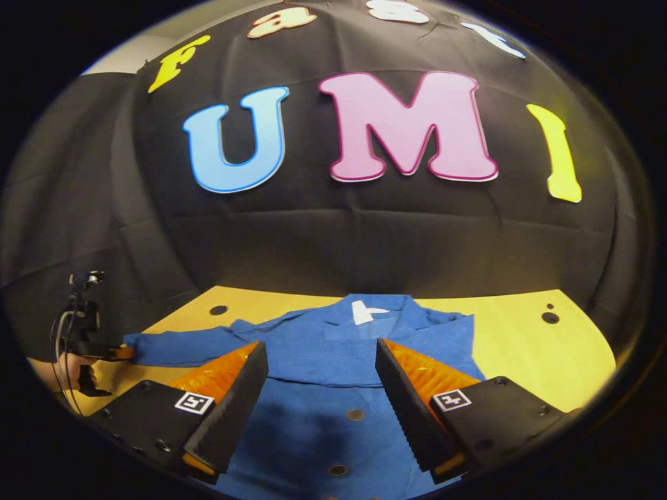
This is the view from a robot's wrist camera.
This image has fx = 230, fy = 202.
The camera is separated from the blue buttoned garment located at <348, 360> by 34.3 cm.
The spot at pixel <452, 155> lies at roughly 37.7 cm from the camera.
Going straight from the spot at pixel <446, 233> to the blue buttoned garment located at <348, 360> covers 35.3 cm.
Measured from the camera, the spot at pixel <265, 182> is 50.7 cm away.
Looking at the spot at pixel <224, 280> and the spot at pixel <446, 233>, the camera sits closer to the spot at pixel <446, 233>.
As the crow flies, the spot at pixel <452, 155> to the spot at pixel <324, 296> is 50.8 cm.
